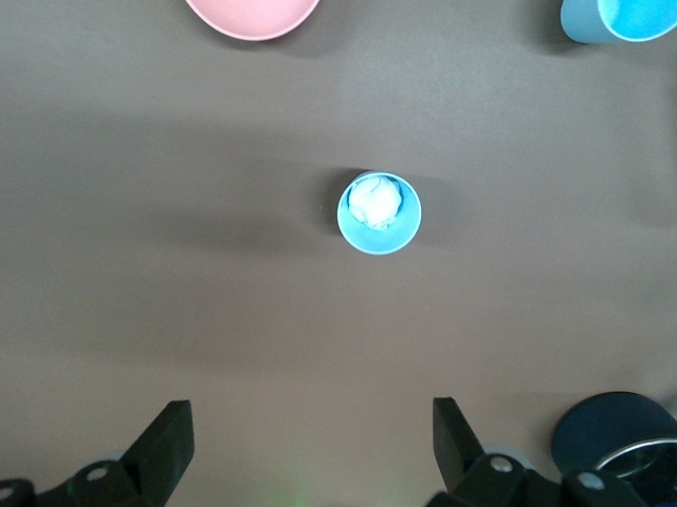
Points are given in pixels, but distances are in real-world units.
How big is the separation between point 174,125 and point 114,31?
98mm

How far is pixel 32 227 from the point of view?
461 millimetres

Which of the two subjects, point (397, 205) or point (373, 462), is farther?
point (373, 462)

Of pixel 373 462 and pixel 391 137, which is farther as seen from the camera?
pixel 373 462

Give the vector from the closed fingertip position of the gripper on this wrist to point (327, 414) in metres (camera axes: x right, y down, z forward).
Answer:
(-0.008, 0.155, 0.385)

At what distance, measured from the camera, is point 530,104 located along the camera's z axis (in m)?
0.410

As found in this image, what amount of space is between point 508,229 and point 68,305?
0.530 m

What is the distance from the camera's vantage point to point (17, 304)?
0.496 metres

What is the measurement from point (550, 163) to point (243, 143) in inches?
12.73

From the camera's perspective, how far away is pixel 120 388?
1.768 ft

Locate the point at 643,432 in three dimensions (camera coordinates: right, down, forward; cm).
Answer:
(34.8, 20.5, 46.7)

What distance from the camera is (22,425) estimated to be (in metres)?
0.562

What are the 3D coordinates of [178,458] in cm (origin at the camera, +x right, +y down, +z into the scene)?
(-5.5, 6.9, 13.7)

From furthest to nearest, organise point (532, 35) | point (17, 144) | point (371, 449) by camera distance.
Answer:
1. point (371, 449)
2. point (17, 144)
3. point (532, 35)

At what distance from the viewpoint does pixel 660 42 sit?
39.1 centimetres

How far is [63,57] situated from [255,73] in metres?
0.189

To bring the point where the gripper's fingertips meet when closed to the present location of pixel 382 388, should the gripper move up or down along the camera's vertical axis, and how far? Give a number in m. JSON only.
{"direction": "down", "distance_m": 0.114}

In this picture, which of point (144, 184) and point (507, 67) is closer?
point (507, 67)

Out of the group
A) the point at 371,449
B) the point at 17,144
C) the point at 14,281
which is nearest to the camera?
the point at 17,144

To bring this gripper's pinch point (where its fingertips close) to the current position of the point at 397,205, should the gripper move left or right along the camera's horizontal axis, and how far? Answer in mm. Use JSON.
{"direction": "right", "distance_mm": 69}

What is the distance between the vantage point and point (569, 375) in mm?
523

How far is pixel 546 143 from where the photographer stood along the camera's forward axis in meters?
0.423

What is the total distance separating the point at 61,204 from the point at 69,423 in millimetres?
316

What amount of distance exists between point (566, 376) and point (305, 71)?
485 millimetres

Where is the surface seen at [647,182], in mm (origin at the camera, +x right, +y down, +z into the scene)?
(330, -79, 436)

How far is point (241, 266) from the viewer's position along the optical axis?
0.475 meters

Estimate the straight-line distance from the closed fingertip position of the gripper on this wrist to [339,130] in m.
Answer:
0.319
